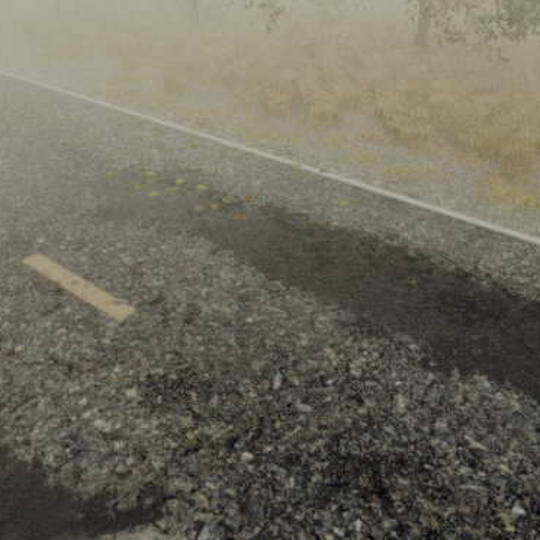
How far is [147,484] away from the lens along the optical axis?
3.12 m

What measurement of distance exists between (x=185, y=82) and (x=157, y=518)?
927 cm

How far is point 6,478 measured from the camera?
324 centimetres

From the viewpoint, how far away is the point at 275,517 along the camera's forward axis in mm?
2877

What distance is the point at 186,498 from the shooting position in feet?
9.91

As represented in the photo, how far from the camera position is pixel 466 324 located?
4.01m

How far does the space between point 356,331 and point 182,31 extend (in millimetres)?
13215

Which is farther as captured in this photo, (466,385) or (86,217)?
(86,217)

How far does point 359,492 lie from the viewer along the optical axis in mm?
2931

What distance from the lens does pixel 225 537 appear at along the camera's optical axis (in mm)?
2826

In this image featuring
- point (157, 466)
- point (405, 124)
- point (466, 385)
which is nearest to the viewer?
point (157, 466)

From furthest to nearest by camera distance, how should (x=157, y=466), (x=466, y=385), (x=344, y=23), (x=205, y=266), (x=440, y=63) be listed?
(x=344, y=23) > (x=440, y=63) > (x=205, y=266) > (x=466, y=385) > (x=157, y=466)

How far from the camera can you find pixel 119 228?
215 inches

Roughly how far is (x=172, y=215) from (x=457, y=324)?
3461mm

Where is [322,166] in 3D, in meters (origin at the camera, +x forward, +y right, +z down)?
(7.24, 0.87, -1.67)

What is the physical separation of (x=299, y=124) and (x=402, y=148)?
203 centimetres

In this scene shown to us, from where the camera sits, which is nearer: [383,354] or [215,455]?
[215,455]

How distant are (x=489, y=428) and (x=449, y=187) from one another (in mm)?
4299

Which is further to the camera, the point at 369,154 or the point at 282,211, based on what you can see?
the point at 369,154

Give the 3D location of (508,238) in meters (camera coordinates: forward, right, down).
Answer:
(5.19, 2.86, -0.38)

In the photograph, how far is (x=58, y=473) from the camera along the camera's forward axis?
3229mm

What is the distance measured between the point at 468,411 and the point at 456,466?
1.51 ft

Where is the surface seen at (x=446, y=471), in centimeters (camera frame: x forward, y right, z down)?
(298, 115, 129)
